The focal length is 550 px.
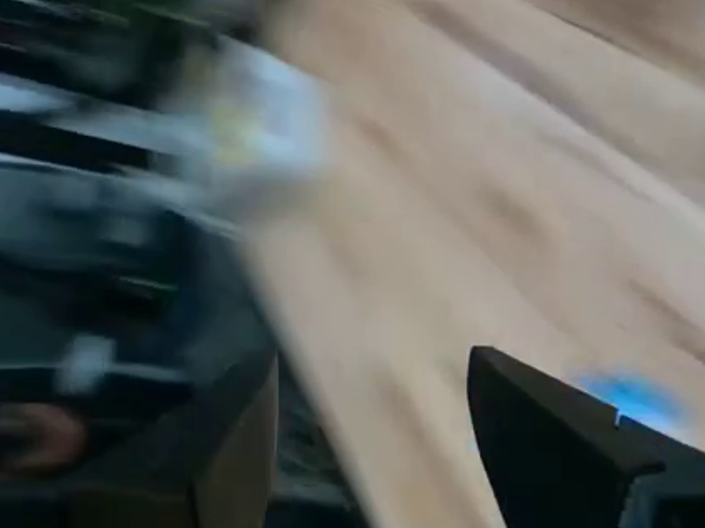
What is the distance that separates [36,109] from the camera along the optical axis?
0.617 meters

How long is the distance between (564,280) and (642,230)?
1.87 inches

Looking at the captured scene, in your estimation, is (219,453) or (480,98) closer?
(219,453)

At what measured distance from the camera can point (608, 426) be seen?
7.2 cm

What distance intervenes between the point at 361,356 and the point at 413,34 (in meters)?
0.248

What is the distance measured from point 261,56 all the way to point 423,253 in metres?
0.303

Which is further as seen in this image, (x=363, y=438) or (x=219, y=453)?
(x=363, y=438)

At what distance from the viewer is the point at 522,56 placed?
13.29 inches

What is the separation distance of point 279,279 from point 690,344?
0.353 meters

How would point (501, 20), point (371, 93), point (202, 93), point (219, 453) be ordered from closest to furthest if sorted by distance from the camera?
point (219, 453)
point (501, 20)
point (371, 93)
point (202, 93)

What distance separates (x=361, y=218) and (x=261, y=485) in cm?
36.1

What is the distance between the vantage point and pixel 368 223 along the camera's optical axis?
0.433 m

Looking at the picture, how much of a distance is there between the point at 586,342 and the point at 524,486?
23.3 cm

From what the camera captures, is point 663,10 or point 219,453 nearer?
point 219,453

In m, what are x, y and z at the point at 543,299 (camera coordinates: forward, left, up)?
(0.315, -0.108, -0.020)

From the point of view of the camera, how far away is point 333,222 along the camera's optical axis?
470 mm

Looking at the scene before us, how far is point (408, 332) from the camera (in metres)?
0.393

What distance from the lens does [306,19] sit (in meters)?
0.522

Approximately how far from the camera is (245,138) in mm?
524

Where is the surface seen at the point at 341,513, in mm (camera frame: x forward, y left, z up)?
(432, 9, -201)

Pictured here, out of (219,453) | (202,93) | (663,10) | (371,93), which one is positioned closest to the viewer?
(219,453)

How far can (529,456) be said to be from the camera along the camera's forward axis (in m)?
0.081

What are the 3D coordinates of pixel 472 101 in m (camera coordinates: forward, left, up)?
(0.365, -0.079, 0.107)
